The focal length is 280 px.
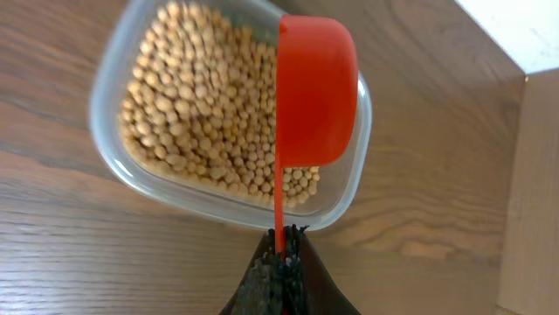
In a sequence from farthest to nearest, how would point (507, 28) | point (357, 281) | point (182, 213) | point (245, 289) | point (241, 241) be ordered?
point (507, 28), point (357, 281), point (241, 241), point (182, 213), point (245, 289)

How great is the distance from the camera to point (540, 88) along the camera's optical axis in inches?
19.65

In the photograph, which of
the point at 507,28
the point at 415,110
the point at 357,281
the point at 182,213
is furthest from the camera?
the point at 507,28

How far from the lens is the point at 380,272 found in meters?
0.32

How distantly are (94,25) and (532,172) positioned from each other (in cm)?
63.5

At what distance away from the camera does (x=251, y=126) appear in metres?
0.18

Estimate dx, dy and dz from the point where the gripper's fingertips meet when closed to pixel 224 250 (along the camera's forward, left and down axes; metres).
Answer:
(0.129, 0.041, 0.040)

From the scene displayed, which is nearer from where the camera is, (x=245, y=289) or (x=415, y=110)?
(x=245, y=289)

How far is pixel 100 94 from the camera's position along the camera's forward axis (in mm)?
117

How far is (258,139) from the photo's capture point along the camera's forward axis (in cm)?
18.3

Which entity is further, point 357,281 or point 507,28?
point 507,28

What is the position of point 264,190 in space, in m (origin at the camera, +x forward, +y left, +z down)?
(0.183, 0.008, 0.022)

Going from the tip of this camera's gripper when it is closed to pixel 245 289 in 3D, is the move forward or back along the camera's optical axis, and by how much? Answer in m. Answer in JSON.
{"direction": "back", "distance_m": 0.029}

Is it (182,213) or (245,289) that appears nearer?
(245,289)

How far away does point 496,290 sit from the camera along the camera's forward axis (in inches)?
18.51

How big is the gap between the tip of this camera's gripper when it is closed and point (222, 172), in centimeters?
8.3

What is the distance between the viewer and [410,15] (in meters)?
0.35

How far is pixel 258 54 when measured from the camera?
176 millimetres

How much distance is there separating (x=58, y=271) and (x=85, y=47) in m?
0.14

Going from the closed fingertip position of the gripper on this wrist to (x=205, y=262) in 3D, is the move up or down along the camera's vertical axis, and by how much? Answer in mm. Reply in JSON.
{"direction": "down", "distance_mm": 46}

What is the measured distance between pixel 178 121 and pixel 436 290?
1.330 ft

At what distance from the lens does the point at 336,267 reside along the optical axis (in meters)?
0.29

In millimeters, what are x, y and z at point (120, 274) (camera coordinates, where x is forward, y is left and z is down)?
(186, 103, 78)

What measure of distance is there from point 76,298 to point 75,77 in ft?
0.45

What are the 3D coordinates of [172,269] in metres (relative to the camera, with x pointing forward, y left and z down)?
(0.203, 0.075, 0.082)

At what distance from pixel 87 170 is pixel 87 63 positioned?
0.218ft

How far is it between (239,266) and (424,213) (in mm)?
260
